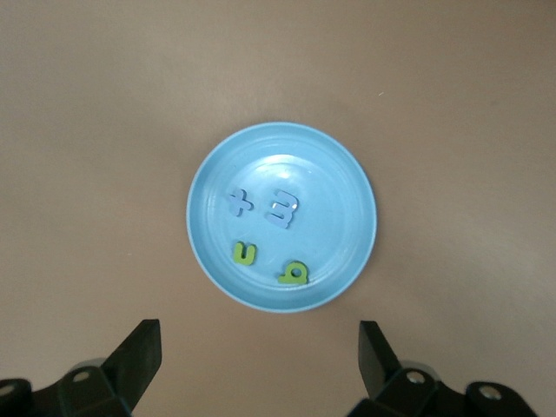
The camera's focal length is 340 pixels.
Prompt: Is the blue plate at (347,182) left or right of the gripper, and by how much?
Response: The left-right offset of the blue plate at (347,182) with respect to the end effector is 7.9 cm to the right.

Prompt: tcp to the blue plate at (347,182) along the approach axis, how far
Response: Along where the gripper points, the separation between its tips and the blue plate at (347,182) is 19.1 cm.

Prompt: Do the fingers need to come up or go down in the wrist cam's view to aim at the blue plate at (347,182)?
Response: For the fingers to point right at the blue plate at (347,182), the wrist-cam view says move up.

